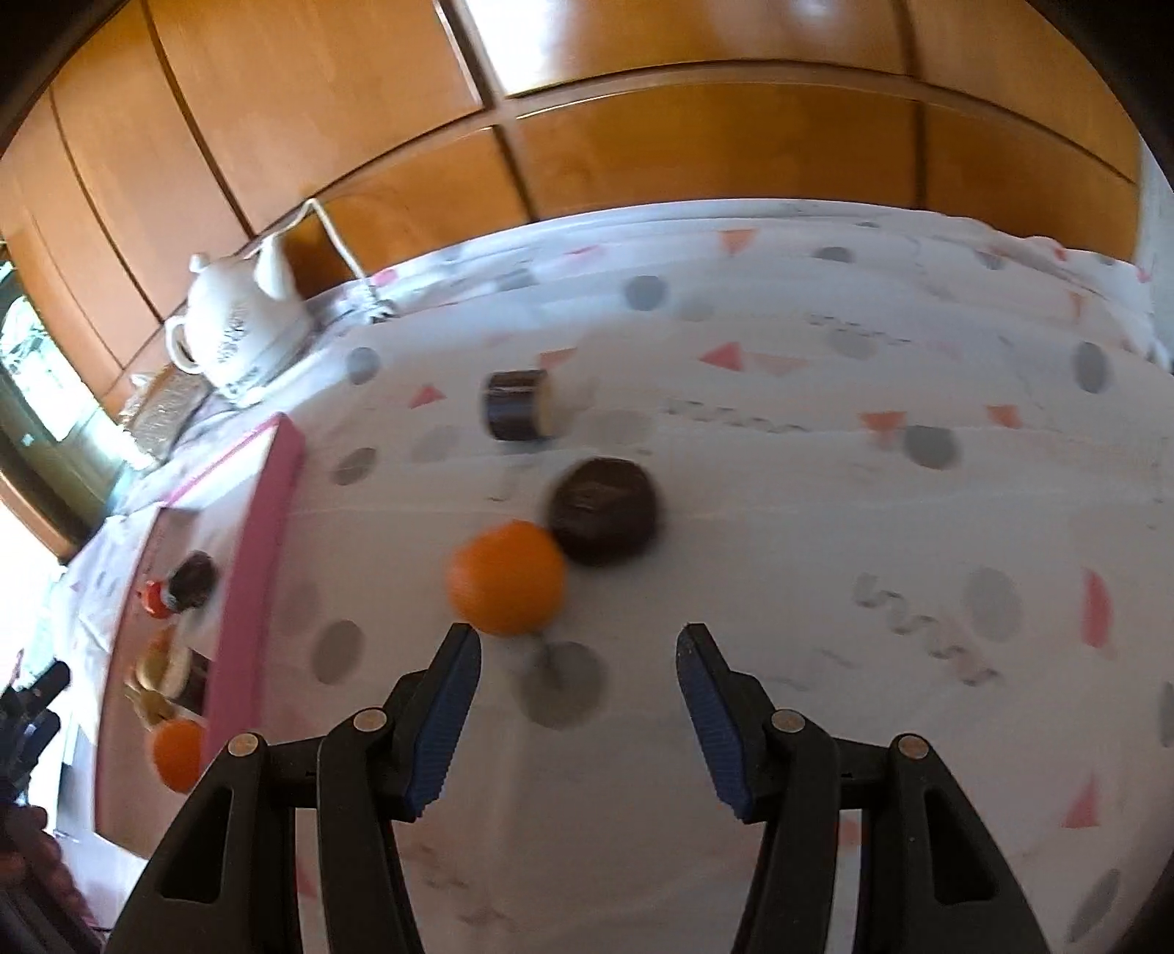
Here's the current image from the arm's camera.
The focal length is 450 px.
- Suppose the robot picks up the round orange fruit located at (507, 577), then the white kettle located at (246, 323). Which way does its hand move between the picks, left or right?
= left
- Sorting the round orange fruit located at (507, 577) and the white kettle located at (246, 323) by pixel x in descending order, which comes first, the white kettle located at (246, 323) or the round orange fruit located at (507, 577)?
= the round orange fruit
